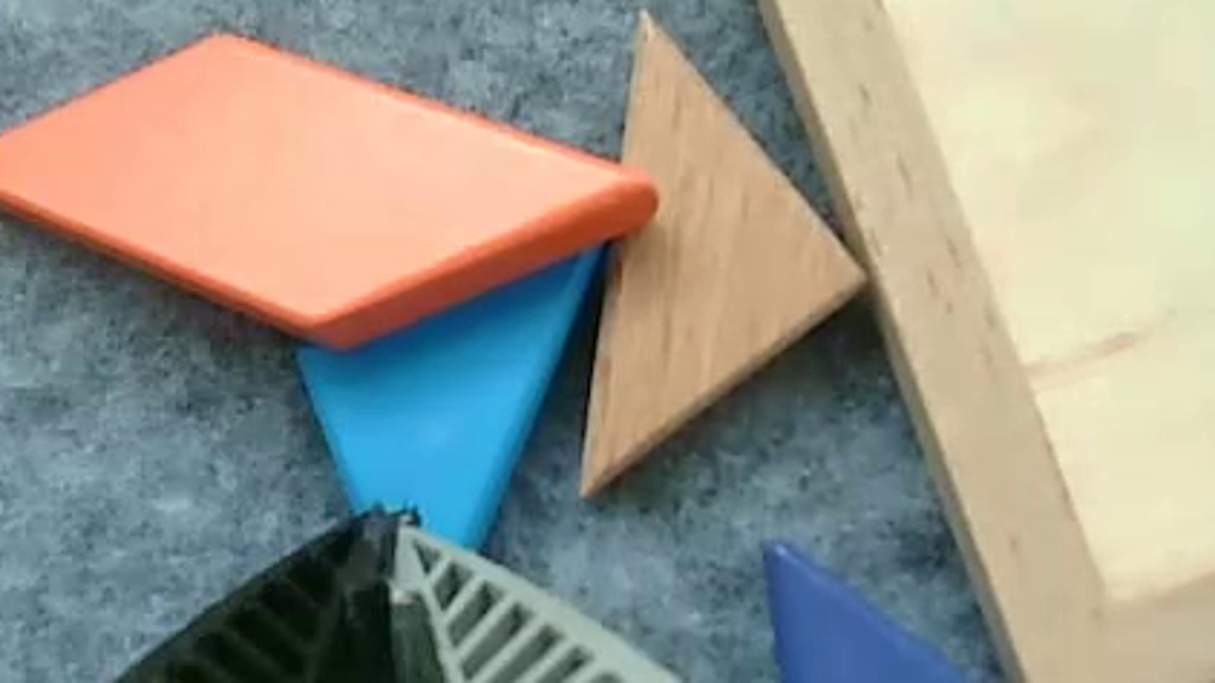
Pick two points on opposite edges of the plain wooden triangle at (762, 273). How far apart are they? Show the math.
Actual span: about 2.2 cm
Edges: (614, 254), (860, 286)
Span in pixels = sqrt((860 - 614)^2 + (286 - 254)^2) = 248 px
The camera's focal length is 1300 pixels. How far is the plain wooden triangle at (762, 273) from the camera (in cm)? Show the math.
Distance = focal length * actual span / span in pixels = 1300 * 2.2 / 248 = 11.5 cm
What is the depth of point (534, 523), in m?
0.131
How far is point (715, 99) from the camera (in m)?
0.121
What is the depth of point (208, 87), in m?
0.127
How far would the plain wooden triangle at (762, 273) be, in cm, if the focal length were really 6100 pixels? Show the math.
Distance = focal length * actual span / span in pixels = 6100 * 2.2 / 248 = 54.1 cm
